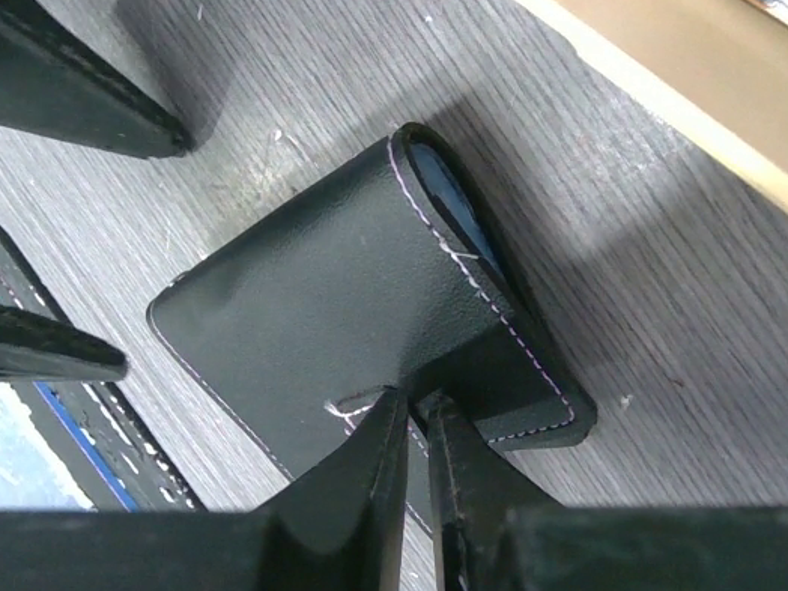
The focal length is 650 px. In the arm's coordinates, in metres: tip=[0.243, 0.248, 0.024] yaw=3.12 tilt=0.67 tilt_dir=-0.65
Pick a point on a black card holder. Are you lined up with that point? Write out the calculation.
Black card holder: at (363, 297)
Spot straight below the gripper: (454, 371)
Gap right in the image ≈ -0.011 m
Gap up in the image ≈ 0.026 m
Image right, in the arm's axes = (cos(yaw), sin(yaw)) = (cos(3.12), sin(3.12)) = (-1.000, 0.022)
Image up, in the arm's axes = (-sin(yaw), cos(yaw)) = (-0.022, -1.000)
Move = gap right · image right + gap up · image up = -0.011 · (-1.000, 0.022) + 0.026 · (-0.022, -1.000) = (0.010, -0.026) m
Goal = tip + move = (0.243, 0.248) + (0.010, -0.026) = (0.253, 0.222) m
Distance to move = √(0.010² + (-0.026)²) = 0.028 m
Lined up (within 0.02 m)? 0.028 ≥ 0.02, so no
